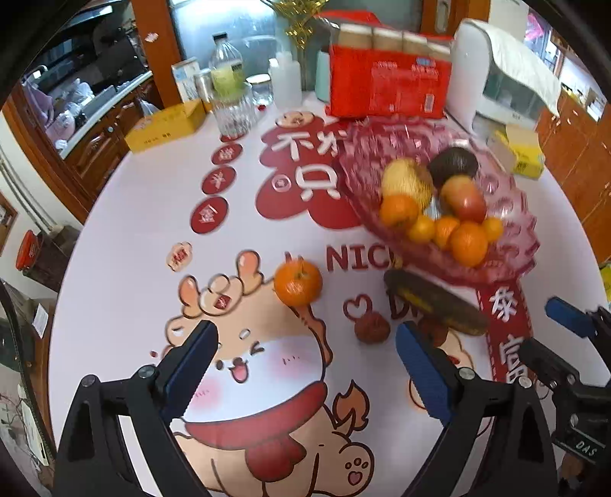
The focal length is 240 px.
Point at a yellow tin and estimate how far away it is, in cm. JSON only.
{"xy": [166, 124], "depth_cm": 36.9}
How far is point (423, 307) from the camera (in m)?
0.175
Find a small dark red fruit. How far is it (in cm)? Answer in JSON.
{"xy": [372, 327], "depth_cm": 18.7}
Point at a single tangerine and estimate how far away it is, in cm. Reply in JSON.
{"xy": [298, 282], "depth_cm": 20.0}
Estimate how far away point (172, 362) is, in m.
0.073
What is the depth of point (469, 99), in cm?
32.2
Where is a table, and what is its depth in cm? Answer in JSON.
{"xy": [126, 237], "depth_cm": 28.0}
